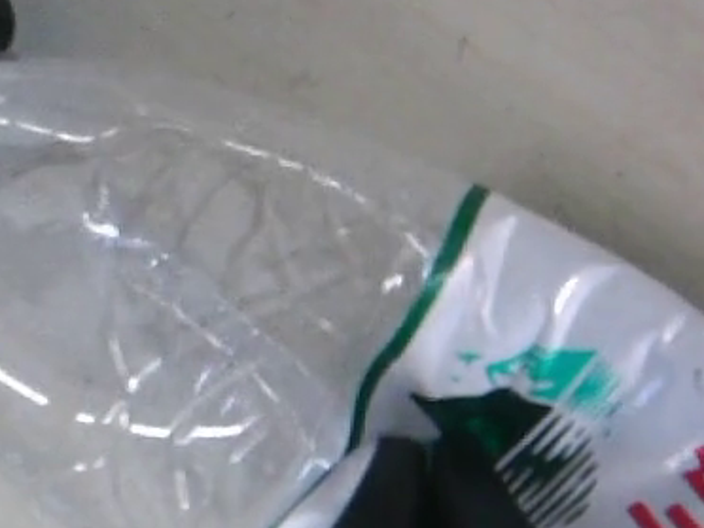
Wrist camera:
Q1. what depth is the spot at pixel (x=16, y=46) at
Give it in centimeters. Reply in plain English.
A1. About 13 cm from the camera.

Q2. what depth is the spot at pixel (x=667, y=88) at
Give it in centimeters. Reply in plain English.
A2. About 9 cm from the camera.

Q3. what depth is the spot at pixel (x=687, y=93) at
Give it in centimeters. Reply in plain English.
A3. About 9 cm from the camera.

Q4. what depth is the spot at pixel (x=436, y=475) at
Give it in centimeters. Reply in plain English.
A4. About 10 cm from the camera.

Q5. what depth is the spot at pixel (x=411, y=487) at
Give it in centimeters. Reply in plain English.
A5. About 10 cm from the camera.

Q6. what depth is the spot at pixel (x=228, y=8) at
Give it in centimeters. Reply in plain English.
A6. About 11 cm from the camera.

